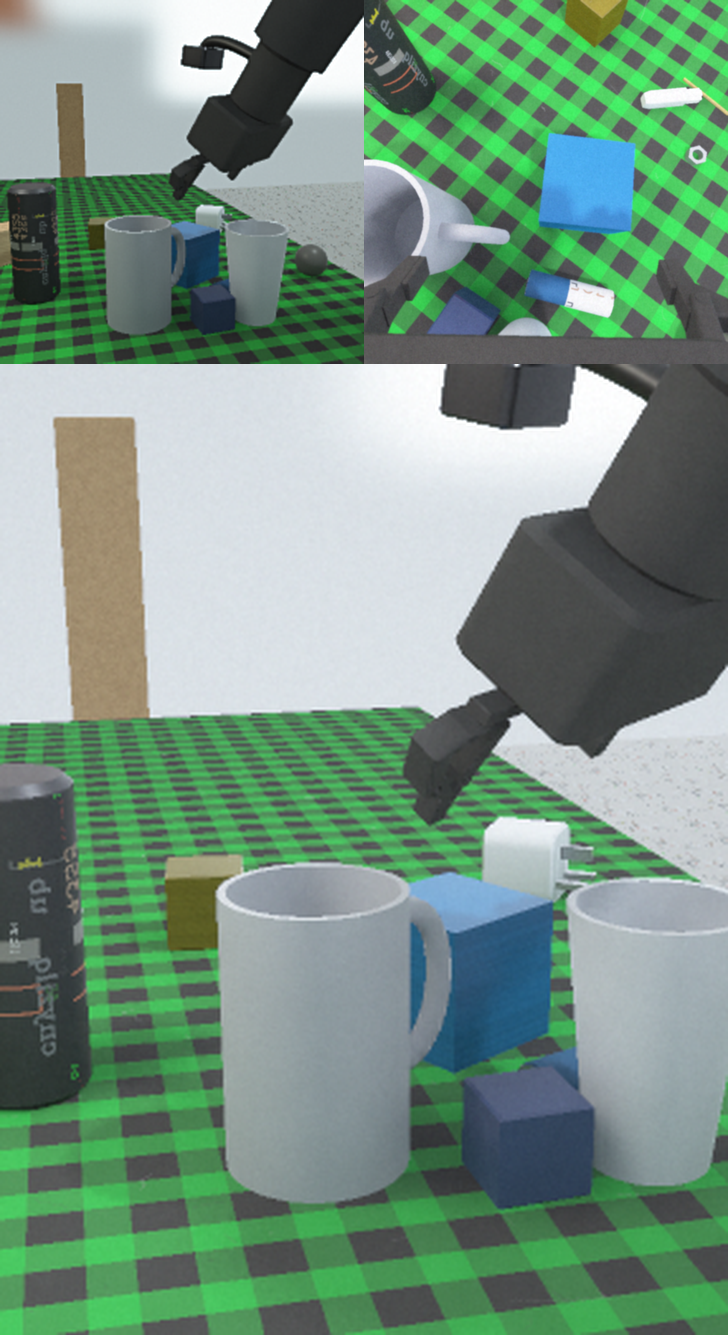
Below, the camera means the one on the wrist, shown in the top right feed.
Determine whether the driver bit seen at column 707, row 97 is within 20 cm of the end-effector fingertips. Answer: nope
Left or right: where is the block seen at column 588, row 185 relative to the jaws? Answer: right
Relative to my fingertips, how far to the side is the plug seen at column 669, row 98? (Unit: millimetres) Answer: right by 109 mm
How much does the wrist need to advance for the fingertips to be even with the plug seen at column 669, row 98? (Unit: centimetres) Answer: 19 cm
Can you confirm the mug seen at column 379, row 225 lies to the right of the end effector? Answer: nope
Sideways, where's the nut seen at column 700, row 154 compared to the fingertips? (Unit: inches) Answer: right by 5 in
